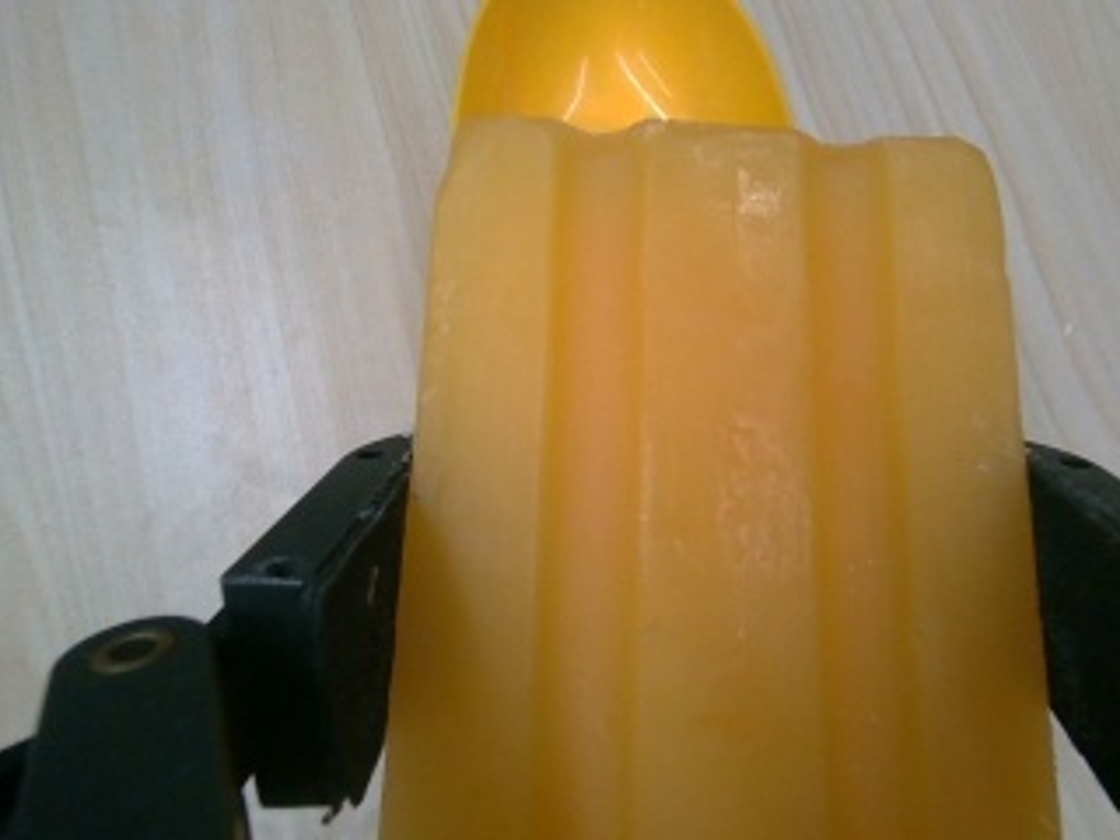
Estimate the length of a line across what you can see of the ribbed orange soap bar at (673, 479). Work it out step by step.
Actual size ≈ 6.6 cm
Endpoints: (414, 479), (1023, 479)
Size in pixels = 1023 − 414 = 609 px
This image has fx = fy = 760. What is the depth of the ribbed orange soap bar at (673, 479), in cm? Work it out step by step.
Distance from the camera = focal length × actual size / size in pixels = 760 × 6.6 / 609 = 8.2 cm
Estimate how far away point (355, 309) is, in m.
0.214
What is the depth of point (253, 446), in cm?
20.3
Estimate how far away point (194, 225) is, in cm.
21.6
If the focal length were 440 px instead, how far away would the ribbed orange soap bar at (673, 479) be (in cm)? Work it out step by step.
Distance from the camera = focal length × actual size / size in pixels = 440 × 6.6 / 609 = 4.8 cm
